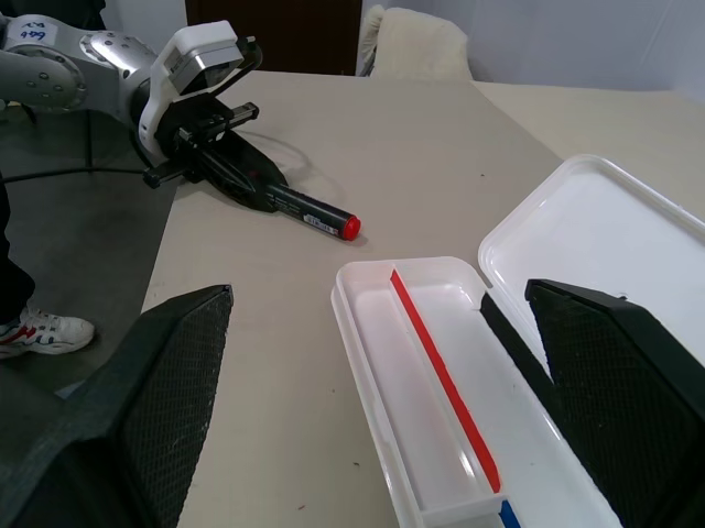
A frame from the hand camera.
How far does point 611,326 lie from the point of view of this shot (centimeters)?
7.3 cm from the camera.

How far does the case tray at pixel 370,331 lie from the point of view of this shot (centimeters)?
25.9 cm from the camera.

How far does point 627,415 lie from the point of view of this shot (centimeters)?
6.8 cm from the camera.

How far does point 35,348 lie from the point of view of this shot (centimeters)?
103.0 cm from the camera.

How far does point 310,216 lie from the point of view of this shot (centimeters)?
33.0 cm from the camera.

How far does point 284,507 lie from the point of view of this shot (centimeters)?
17.9 cm from the camera.

